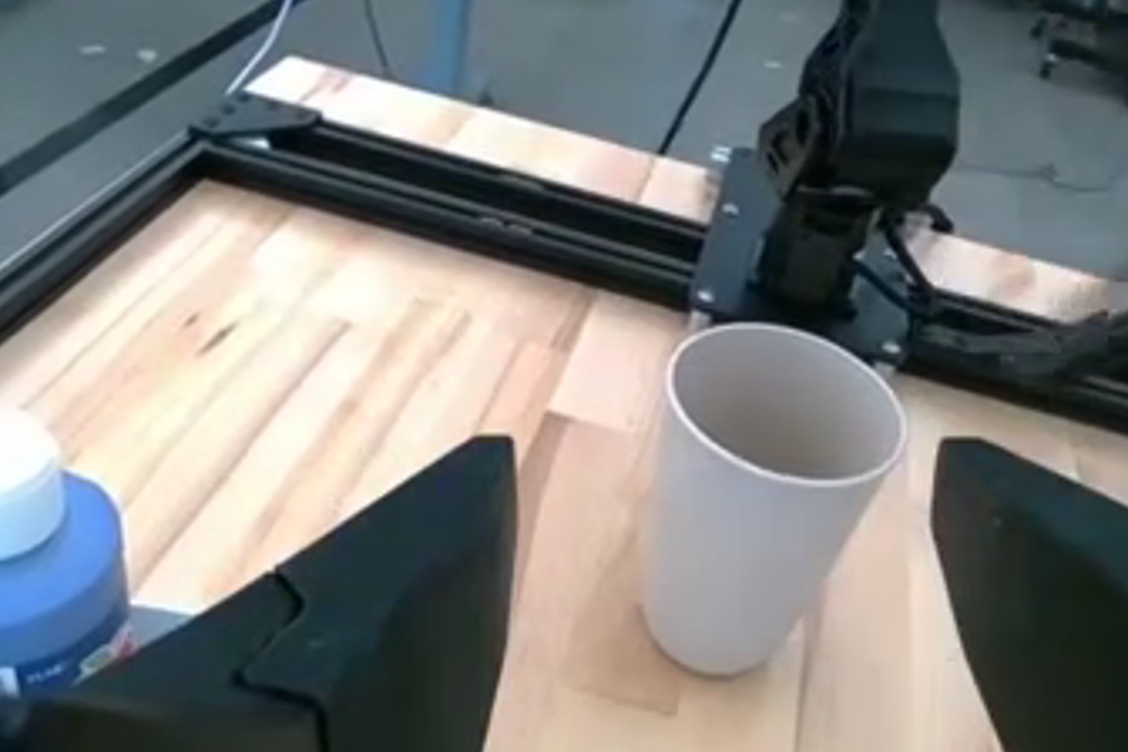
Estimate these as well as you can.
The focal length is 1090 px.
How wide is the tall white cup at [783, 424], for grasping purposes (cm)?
Something like 7.1 centimetres.
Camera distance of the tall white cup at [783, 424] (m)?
I'd say 0.407 metres.
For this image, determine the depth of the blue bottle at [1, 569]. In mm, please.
237 millimetres from the camera.
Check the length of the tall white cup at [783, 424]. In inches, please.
Around 4.9 inches, longest side.
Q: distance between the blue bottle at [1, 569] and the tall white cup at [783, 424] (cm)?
That's roughly 25.9 centimetres.
